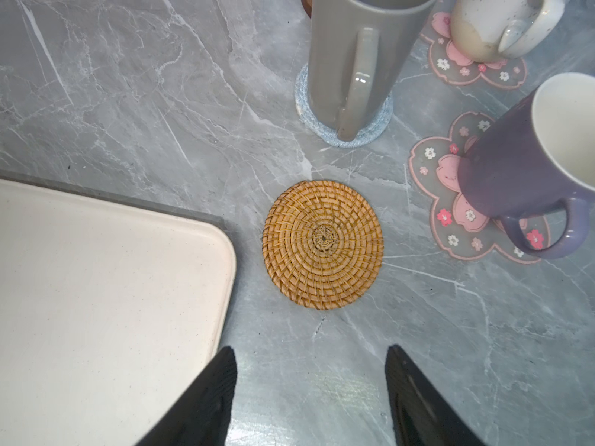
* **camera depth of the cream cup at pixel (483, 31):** 0.24 metres
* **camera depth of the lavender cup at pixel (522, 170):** 0.17 metres
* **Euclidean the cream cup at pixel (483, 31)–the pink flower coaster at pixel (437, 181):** 0.16 metres
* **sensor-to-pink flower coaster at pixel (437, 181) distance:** 0.24 metres
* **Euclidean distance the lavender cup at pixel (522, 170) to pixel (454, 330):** 0.13 metres
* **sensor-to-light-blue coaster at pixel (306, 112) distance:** 0.25 metres
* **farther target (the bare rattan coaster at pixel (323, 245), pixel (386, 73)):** the bare rattan coaster at pixel (323, 245)
